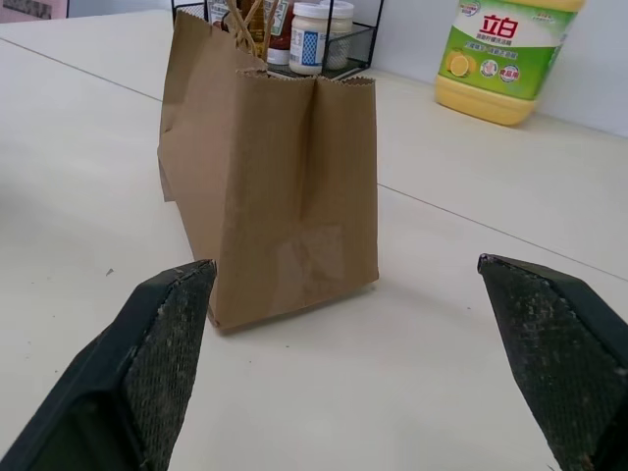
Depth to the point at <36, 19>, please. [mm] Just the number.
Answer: 965
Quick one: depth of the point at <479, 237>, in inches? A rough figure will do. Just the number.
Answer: 13
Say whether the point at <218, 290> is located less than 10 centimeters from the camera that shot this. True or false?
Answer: false
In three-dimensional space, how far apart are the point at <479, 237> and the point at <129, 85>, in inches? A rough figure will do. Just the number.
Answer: 18
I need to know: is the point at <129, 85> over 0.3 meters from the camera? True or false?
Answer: true
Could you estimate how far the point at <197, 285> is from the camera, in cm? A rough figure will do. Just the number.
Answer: 9
